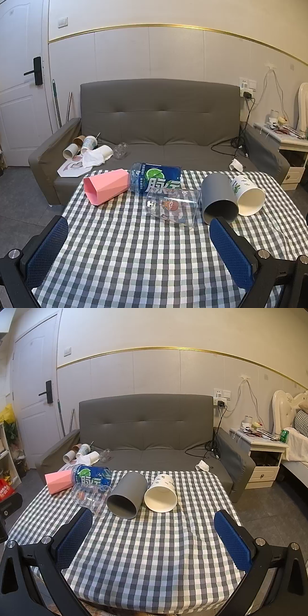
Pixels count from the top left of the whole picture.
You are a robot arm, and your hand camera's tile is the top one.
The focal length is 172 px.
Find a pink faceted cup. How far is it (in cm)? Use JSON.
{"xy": [107, 185], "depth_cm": 34.2}
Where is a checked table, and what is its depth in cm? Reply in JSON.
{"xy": [134, 256], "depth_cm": 25.0}
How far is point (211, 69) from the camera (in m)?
0.993
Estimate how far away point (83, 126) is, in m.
1.155
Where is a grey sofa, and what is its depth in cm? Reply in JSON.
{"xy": [159, 122], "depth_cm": 109.7}
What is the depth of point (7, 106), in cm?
122.6
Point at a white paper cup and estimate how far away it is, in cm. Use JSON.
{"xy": [248, 198], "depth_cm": 30.0}
